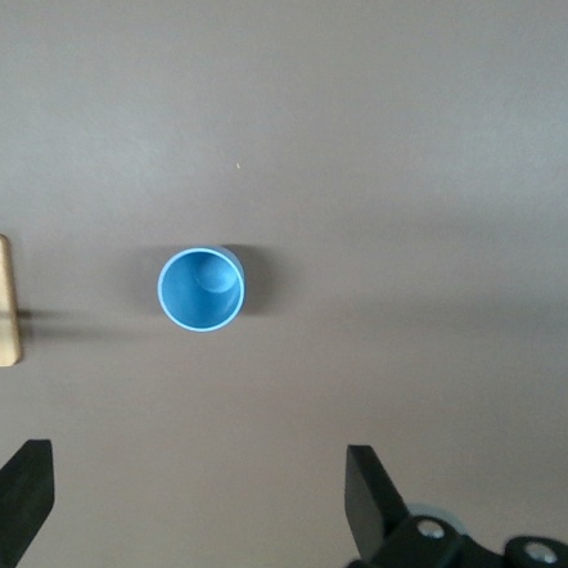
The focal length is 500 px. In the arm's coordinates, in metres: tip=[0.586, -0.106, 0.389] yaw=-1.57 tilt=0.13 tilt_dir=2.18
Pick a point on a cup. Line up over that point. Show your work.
Cup: pixel (199, 288)
Where the gripper would land: (259, 282)
Gap right in the image ≈ -0.066 m
Gap up in the image ≈ -0.005 m
Image right, in the arm's axes = (cos(yaw), sin(yaw)) = (cos(-1.57), sin(-1.57)) = (0.001, -1.000)
Image up, in the arm's axes = (-sin(yaw), cos(yaw)) = (1.000, 0.001)
Move = gap right × image right + gap up × image up = -0.066 × (0.001, -1.000) + (-0.005) × (1.000, 0.001) = (-0.005, 0.066) m
Target = tip + move = (0.586, -0.106) + (-0.005, 0.066) = (0.581, -0.040) m
Distance to move = √((-0.005)² + 0.066²) = 0.066 m
Lined up before moving (within 0.02 m)? 0.066 ≥ 0.02, so no
